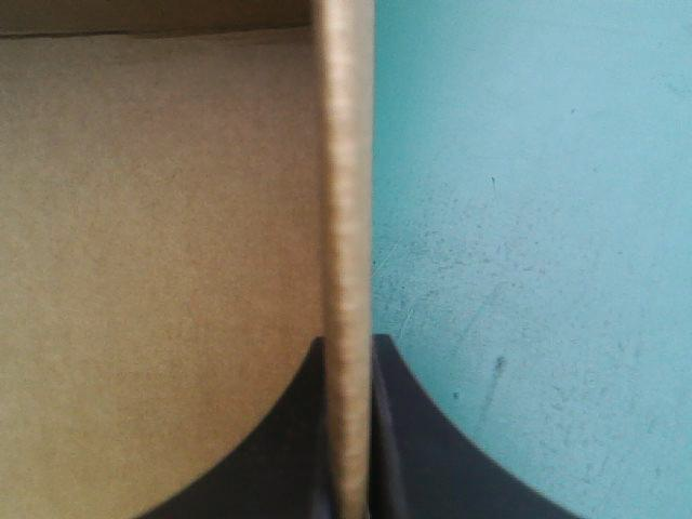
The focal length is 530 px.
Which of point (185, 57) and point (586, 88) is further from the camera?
point (586, 88)

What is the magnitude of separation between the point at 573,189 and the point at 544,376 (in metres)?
0.147

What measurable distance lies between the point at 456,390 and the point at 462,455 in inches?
12.64

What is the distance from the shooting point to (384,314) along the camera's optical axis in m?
0.410

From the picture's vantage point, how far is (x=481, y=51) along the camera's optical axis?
0.483 meters

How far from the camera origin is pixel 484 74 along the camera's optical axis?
1.555 ft

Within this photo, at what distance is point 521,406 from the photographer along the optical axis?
14.47 inches

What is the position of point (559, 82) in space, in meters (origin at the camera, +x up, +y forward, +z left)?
(0.129, 0.456, -0.182)

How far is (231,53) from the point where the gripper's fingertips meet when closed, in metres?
0.113

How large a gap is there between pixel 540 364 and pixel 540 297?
4.8 centimetres

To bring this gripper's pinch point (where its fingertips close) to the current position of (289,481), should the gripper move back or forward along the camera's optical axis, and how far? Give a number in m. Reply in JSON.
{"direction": "back", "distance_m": 0.055}

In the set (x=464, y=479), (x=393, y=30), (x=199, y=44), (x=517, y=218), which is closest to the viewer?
(x=464, y=479)

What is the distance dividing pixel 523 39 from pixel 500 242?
0.196 m

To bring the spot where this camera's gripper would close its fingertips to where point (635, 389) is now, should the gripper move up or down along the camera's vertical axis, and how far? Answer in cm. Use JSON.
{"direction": "down", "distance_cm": 7.1}

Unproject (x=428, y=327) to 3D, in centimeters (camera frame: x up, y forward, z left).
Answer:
(-6.9, 40.0, -6.3)

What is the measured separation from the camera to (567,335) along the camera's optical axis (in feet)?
1.244

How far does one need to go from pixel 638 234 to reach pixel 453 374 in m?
0.171

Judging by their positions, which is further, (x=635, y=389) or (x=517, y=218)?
(x=517, y=218)

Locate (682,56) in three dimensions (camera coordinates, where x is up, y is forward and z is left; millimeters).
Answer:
(146, 444, -278)

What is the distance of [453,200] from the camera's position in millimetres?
434

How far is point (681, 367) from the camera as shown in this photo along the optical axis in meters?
0.358

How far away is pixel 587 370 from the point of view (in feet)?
1.207

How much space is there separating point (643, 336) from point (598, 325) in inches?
1.14

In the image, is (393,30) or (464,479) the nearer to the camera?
(464,479)

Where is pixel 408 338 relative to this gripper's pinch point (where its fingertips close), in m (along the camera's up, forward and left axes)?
(-0.046, 0.277, -0.046)

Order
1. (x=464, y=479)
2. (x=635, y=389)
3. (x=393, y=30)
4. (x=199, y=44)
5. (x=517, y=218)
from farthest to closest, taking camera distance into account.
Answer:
1. (x=393, y=30)
2. (x=517, y=218)
3. (x=635, y=389)
4. (x=199, y=44)
5. (x=464, y=479)

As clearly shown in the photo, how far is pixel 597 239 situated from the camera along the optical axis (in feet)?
1.314
